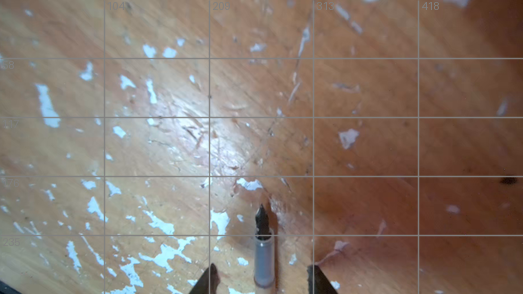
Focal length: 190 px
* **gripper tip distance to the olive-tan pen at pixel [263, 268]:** 0.004 m
